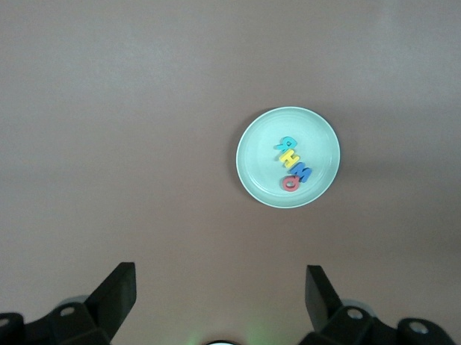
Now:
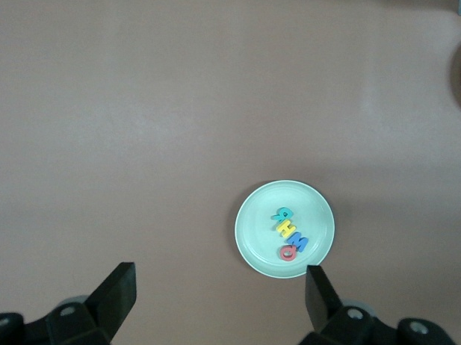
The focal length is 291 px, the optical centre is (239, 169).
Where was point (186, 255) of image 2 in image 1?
[187, 187]
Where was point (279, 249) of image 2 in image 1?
[281, 179]
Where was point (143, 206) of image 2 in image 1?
[139, 136]
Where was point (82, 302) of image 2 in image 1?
on the gripper
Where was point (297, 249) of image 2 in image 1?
[300, 180]
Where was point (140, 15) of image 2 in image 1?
out of view
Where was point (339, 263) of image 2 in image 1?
[342, 193]
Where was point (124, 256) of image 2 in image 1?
[124, 188]
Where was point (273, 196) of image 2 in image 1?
[277, 124]
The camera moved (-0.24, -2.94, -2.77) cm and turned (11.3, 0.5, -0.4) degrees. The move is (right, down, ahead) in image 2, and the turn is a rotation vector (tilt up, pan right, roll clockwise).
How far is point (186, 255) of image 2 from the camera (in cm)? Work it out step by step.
Same point in image 1: (187, 187)
Lens distortion: small
Corrected for the turn = (187, 187) rotated by (-11.3, -0.5, 0.4) degrees = (182, 246)
Shift in y = 246 - 255 = -9 px, too small to triangulate
Depth ≈ 59.9 cm
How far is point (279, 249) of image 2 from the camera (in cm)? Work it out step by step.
Same point in image 1: (281, 179)
Lens distortion: small
Corrected for the turn = (281, 179) rotated by (-11.3, -0.5, 0.4) degrees = (279, 238)
Shift in y = 238 - 249 = -11 px
Pixels from centre = 238 - 169 = 69 px
Depth = (focal length × move down - pixels from centre × move ahead) / shift = (291 × (-2.94) - 69 × (-2.77)) / (-11) = (-855.54 - (-191.13)) / (-11) = -664.41 / (-11) = 60.4 cm
